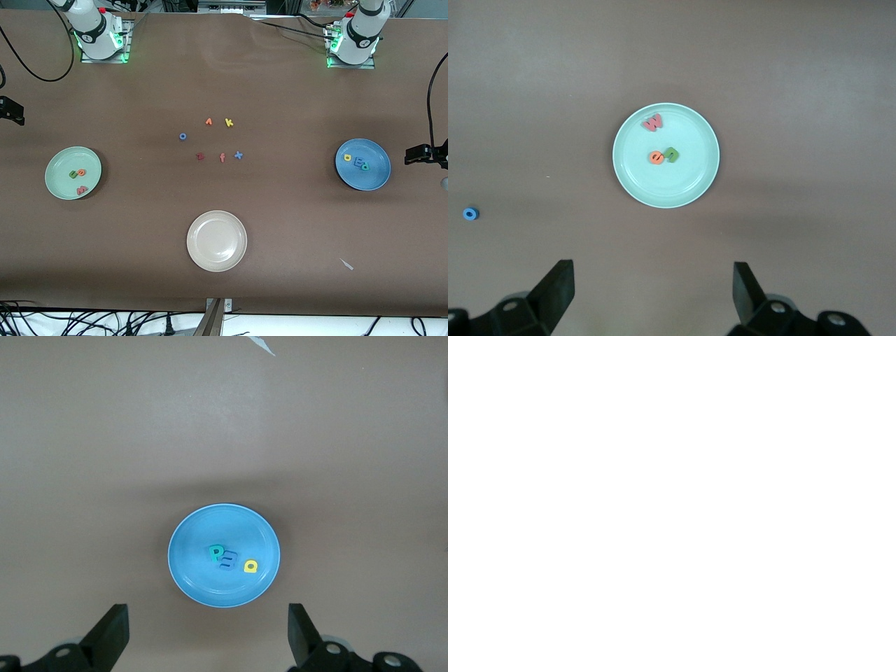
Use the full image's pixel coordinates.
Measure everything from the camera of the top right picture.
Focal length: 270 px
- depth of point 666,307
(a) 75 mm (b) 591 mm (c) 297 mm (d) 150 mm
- (b) 591 mm
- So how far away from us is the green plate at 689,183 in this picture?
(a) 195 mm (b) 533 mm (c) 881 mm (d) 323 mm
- (b) 533 mm
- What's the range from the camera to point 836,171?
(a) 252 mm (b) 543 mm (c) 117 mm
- (b) 543 mm
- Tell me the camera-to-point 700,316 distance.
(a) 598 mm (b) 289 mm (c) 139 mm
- (a) 598 mm
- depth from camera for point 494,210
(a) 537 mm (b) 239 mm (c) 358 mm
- (a) 537 mm
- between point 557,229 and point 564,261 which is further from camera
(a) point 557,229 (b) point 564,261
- (a) point 557,229
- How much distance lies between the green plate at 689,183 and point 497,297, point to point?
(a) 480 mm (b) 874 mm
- (a) 480 mm
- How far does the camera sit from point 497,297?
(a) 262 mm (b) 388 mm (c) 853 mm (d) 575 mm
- (d) 575 mm
